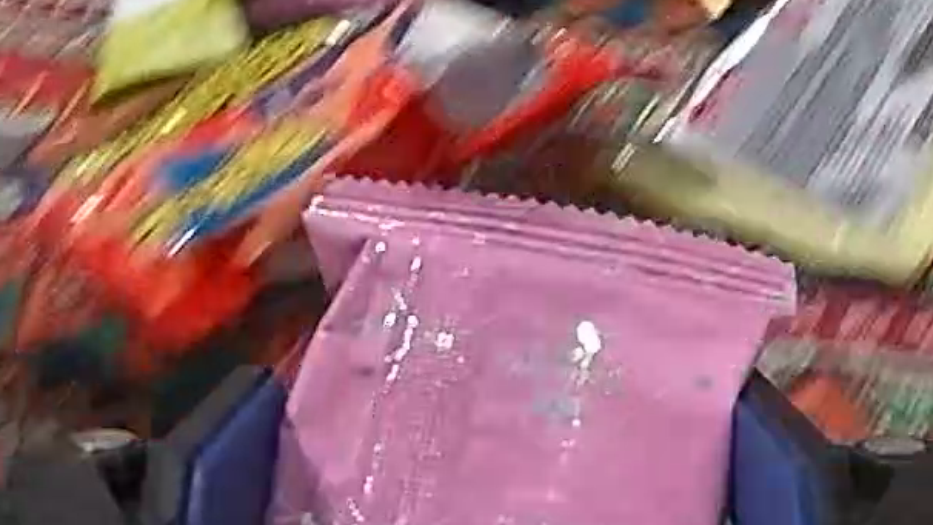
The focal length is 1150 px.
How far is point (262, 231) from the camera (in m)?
0.250
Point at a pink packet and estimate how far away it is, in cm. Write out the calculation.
Location: (499, 479)
Edges: (285, 428), (723, 510)
Size in pixels = sqrt((723 - 285)**2 + (510 - 428)**2) = 446 px
Physical size ~ 4.9 cm
Depth = focal length * physical size / size in pixels = 1150 * 4.9 / 446 = 12.6 cm
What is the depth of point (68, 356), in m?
0.250
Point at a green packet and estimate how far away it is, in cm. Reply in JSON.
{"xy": [833, 139], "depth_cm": 29.2}
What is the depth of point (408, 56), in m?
0.280
